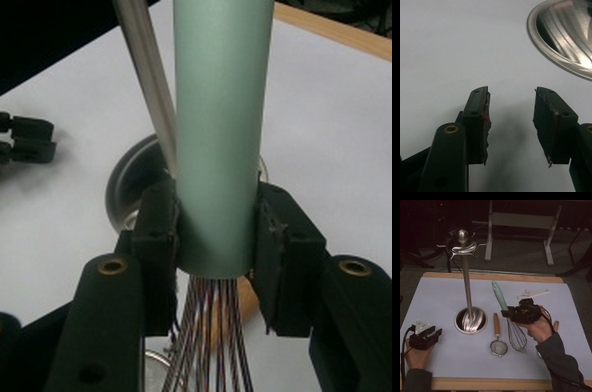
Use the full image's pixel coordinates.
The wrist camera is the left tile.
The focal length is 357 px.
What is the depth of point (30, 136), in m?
0.358
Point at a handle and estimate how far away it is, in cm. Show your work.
Position in the image: (216, 123)
Endpoints: (177, 139), (260, 139)
Apparent span = 260 − 177 = 83 px
Real span ≈ 2.1 cm
Depth = focal length × real span ÷ apparent span = 357 × 2.1 ÷ 83 = 9.0 cm
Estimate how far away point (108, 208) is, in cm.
32.5
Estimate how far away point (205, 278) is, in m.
0.096
